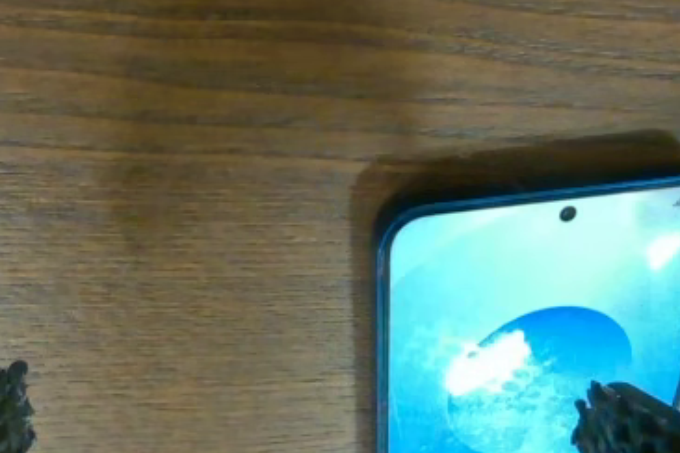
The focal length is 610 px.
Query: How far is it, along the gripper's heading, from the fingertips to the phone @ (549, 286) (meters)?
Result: 0.033
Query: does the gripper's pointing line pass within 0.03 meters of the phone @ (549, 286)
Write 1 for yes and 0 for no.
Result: 0
